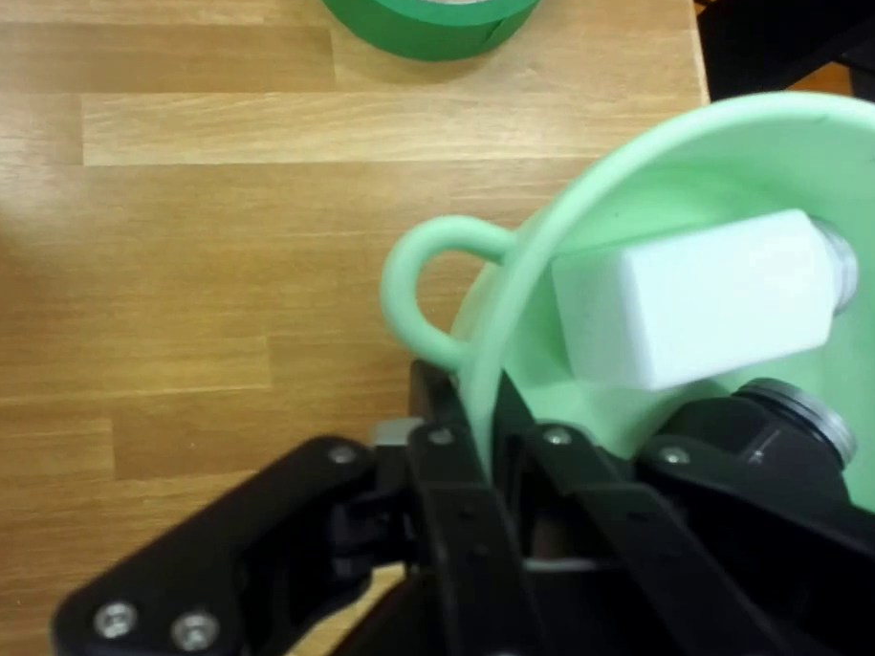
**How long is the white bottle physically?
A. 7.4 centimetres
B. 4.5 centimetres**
A

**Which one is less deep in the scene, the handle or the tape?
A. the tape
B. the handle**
B

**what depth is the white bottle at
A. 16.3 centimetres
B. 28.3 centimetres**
A

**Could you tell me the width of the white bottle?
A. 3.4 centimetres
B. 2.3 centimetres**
A

